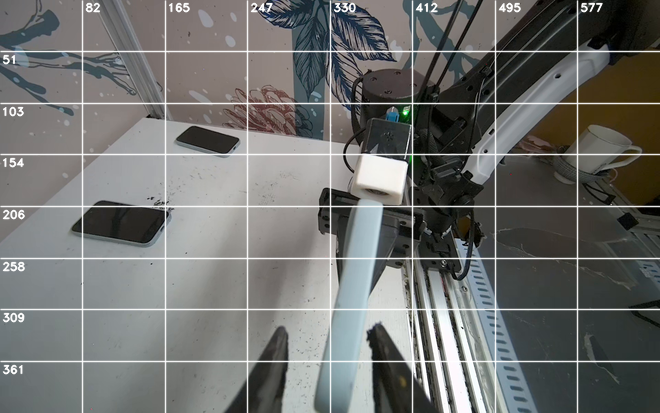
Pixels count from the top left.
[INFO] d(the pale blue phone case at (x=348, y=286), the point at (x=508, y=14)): 67 centimetres
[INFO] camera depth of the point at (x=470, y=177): 35 centimetres
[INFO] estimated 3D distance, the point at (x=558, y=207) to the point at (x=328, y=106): 62 centimetres
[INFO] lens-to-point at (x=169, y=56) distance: 61 centimetres
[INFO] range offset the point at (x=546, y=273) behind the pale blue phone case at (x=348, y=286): 36 centimetres
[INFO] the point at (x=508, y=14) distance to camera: 48 centimetres
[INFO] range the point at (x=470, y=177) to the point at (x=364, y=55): 37 centimetres
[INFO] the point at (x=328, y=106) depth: 66 centimetres
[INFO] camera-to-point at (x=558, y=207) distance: 56 centimetres
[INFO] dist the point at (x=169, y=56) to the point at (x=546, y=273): 97 centimetres
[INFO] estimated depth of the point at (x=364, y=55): 55 centimetres
